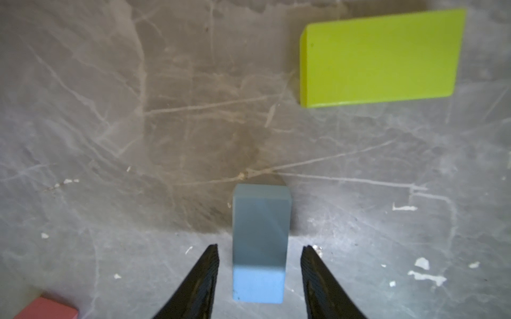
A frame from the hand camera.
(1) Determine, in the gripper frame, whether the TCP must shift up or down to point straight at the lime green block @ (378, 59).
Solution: Shift up.
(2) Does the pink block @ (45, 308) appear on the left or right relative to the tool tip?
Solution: Should be left.
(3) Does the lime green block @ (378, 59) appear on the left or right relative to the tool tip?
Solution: Should be right.
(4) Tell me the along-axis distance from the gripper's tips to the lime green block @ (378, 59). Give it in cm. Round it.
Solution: Roughly 2 cm.
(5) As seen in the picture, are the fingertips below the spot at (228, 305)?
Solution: No.
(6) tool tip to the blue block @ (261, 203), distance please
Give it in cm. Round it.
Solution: Approximately 3 cm.
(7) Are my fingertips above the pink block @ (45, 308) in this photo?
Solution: Yes.
